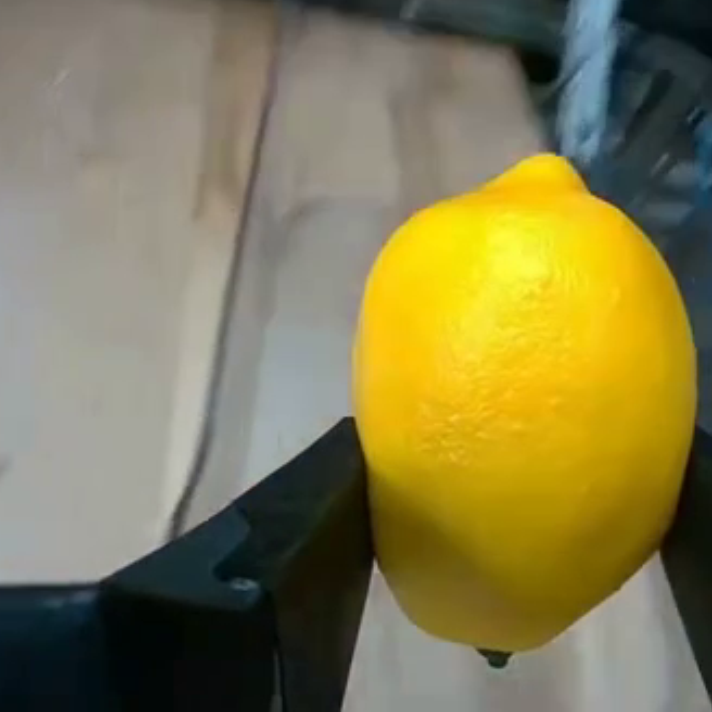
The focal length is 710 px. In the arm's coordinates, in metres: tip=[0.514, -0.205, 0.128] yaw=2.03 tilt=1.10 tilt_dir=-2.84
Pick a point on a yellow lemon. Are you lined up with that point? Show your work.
Yellow lemon: pixel (522, 400)
Going straight down, the gripper lands at: (522, 450)
Gap right in the image ≈ -0.010 m
Gap up in the image ≈ -0.009 m, ignoring height (the point only appears above the landing spot because of the viewpoint)
Image right, in the arm's axes = (cos(yaw), sin(yaw)) = (cos(2.03), sin(2.03)) = (-0.443, 0.896)
Image up, in the arm's axes = (-sin(yaw), cos(yaw)) = (-0.896, -0.443)
Move = gap right × image right + gap up × image up = -0.010 × (-0.443, 0.896) + (-0.009) × (-0.896, -0.443) = (0.012, -0.005) m
New position = tip + move = (0.514, -0.205) + (0.012, -0.005) = (0.526, -0.210) m
Length of the move = √(0.012² + (-0.005)²) = 0.013 m
Lined up (within 0.02 m)? 0.013 < 0.02, so yes
